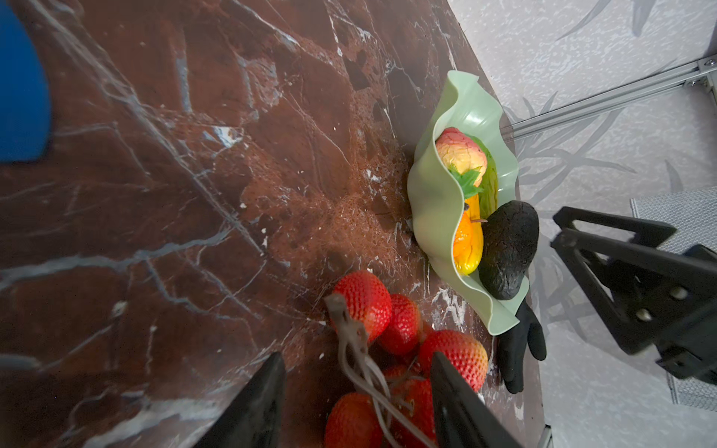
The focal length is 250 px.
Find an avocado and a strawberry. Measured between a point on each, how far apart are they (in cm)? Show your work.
Avocado: pixel (511, 230), depth ≈ 23.8 cm
Strawberry: pixel (461, 349), depth ≈ 14.6 cm
Gap across the image ≈ 10.6 cm
Depth gap = 23.8 − 14.6 = 9.2 cm
Total distance = √(gap across the image² + depth gap²) = √(10.6² + 9.2²) = 14.0 cm
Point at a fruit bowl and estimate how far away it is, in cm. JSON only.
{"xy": [469, 111], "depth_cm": 26.8}
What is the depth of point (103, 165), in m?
0.090
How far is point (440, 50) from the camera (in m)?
0.361
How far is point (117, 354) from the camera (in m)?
0.087
